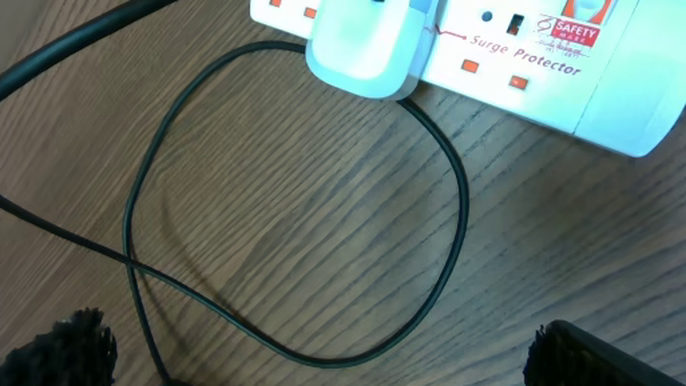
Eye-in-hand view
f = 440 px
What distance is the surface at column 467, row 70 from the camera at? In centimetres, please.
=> around 19.6 cm
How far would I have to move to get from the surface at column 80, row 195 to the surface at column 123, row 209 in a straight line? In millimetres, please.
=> around 46 mm
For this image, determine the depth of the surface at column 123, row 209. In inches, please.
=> around 12.6 in
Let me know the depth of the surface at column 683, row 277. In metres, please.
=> around 0.198 m
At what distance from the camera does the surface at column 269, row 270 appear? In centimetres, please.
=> around 27.8 cm
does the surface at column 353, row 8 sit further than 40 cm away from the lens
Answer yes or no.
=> no
